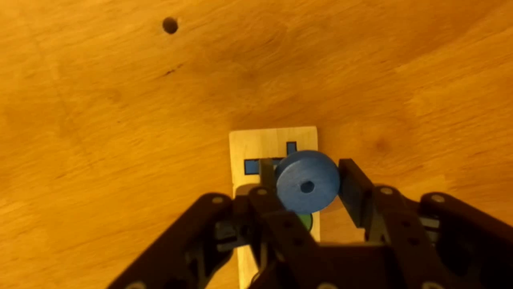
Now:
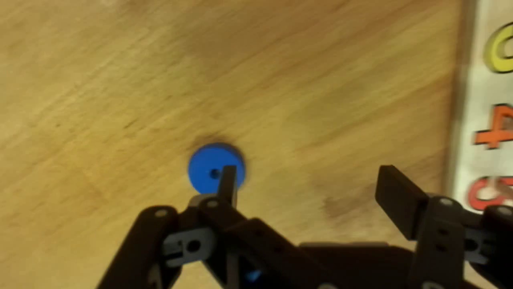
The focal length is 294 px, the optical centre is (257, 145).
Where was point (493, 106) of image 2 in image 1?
out of view
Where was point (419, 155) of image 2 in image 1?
out of view
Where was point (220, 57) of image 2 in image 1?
[66, 235]
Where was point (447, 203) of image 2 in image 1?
on the gripper
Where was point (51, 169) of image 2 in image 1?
out of view
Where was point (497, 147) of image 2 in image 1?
out of view
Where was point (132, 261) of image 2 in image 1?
on the gripper
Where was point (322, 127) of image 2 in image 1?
out of view
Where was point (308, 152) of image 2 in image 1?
out of view
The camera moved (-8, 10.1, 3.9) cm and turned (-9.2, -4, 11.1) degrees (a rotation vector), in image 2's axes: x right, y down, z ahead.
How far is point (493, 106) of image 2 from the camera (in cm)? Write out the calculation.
Same point in image 1: out of view, so can't triangulate
Depth by eye ≈ 17.5 cm
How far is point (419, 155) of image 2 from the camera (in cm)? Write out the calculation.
Same point in image 1: out of view, so can't triangulate
Depth by eye ≈ 19.0 cm
